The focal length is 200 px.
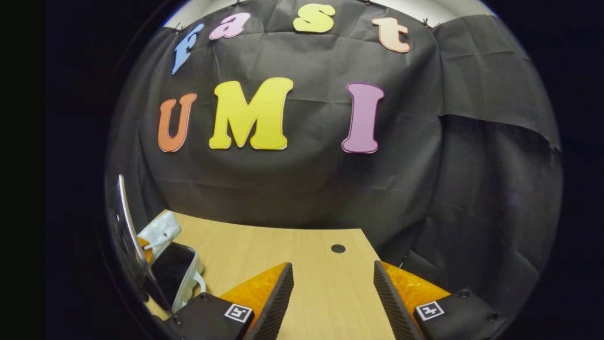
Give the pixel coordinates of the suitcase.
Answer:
[175, 267]

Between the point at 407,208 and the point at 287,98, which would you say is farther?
the point at 407,208

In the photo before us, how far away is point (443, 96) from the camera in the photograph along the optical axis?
66.5 centimetres

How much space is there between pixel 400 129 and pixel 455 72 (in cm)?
52.7

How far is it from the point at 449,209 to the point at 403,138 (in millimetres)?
446

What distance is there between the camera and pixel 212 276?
0.438 m

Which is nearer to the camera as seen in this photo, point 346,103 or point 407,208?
point 346,103

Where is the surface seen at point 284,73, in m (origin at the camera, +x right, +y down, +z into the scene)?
(-0.084, -0.428, 0.637)

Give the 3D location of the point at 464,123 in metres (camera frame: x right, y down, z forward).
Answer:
(0.724, -0.265, 0.580)

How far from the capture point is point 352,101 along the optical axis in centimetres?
65.2

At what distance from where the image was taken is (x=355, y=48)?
61.9 cm

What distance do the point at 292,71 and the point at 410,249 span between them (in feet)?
3.806

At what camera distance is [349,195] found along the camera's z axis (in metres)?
0.740

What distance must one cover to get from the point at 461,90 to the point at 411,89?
273 millimetres

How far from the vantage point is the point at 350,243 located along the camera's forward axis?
25.83 inches

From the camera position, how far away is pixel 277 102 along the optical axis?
652mm

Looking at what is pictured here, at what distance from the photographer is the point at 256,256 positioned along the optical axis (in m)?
0.568

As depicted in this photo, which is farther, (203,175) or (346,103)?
(203,175)
